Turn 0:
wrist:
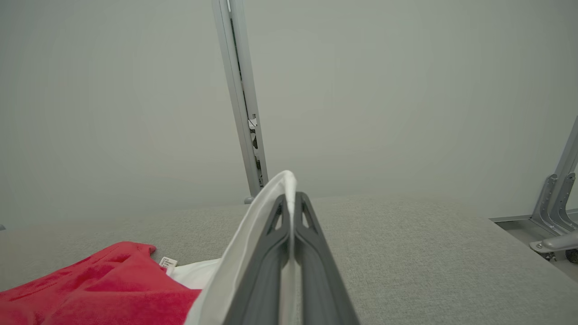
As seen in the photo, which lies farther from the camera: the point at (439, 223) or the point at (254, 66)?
Of the point at (439, 223) and the point at (254, 66), the one with the larger depth is the point at (254, 66).

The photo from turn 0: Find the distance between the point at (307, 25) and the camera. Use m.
The depth of the point at (307, 25) is 0.559 m.

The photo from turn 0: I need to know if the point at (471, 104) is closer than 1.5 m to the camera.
Yep.

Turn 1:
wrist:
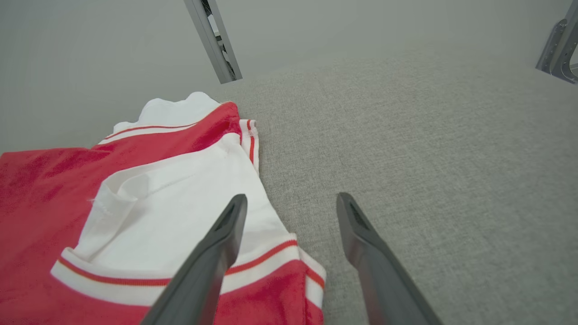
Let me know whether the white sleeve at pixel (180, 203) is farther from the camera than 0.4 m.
Nope.

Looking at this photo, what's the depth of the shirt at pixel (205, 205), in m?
The shirt at pixel (205, 205) is at a depth of 0.157 m.

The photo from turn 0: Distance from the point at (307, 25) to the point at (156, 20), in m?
The estimated distance from the point at (307, 25) to the point at (156, 20) is 0.382 m.

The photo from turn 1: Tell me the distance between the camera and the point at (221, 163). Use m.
The camera's distance to the point at (221, 163) comes out to 0.179 m.

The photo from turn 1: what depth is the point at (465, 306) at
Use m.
The scene depth at the point at (465, 306) is 0.099 m.

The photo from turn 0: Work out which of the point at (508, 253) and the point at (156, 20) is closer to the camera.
Checking the point at (508, 253) against the point at (156, 20), the one with less depth is the point at (508, 253).

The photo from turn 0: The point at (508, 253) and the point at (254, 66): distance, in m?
The point at (254, 66) lies at a distance from the point at (508, 253) of about 0.638 m.

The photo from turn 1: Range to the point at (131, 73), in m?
The point at (131, 73) has a depth from the camera of 0.584 m.

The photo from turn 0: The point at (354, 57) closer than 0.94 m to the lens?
Yep.

